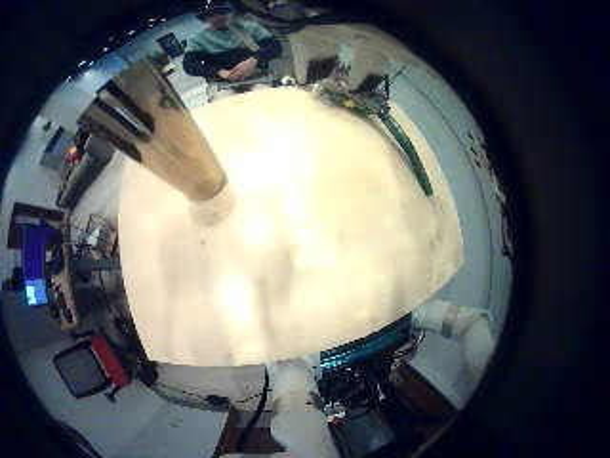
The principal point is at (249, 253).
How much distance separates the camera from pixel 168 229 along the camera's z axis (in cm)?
30.9

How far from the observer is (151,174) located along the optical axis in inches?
12.86

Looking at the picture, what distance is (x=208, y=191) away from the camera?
26.6cm

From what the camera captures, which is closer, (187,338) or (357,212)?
(357,212)

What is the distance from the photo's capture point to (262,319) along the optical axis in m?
0.275

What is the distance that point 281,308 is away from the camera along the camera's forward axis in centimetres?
27.1

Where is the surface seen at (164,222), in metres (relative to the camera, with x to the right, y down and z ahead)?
(-0.213, -0.078, 0.312)

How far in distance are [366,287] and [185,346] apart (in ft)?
1.451

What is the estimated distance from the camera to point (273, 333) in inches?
10.69

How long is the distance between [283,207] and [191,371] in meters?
1.576

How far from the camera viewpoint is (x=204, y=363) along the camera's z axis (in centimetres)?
28.9

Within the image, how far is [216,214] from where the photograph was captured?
29.4cm

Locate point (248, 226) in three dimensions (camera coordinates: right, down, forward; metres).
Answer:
(-0.006, -0.057, 0.284)

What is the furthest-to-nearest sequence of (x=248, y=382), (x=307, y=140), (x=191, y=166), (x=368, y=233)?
(x=248, y=382) > (x=307, y=140) > (x=368, y=233) > (x=191, y=166)

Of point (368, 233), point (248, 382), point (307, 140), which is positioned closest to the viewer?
point (368, 233)

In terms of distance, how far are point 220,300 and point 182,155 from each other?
268 millimetres

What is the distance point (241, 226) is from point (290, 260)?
12.0 cm

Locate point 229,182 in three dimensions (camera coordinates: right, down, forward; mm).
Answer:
(-49, -160, 293)

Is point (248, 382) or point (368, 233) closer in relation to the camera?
point (368, 233)

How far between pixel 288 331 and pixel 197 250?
257 millimetres

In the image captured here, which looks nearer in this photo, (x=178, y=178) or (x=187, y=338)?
(x=178, y=178)

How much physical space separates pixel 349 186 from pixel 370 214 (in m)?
0.079

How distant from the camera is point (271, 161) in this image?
28.2cm
